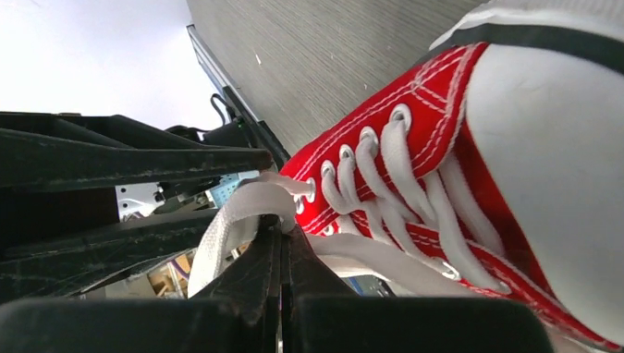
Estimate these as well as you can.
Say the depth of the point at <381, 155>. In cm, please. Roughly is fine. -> Approx. 11cm
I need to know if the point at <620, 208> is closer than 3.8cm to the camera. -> Nope
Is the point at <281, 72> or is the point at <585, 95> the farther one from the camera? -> The point at <281, 72>
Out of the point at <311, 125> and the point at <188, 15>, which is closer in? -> The point at <311, 125>
